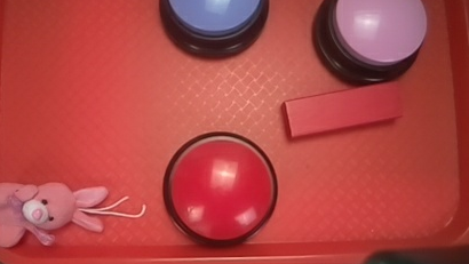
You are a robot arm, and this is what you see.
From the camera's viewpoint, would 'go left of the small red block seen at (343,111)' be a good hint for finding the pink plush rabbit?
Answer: Yes
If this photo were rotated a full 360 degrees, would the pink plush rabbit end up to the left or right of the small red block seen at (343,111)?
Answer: Left
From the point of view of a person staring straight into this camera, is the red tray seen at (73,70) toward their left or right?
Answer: Right
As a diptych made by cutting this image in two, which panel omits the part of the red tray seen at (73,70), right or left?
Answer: Right
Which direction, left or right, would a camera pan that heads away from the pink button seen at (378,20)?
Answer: Left
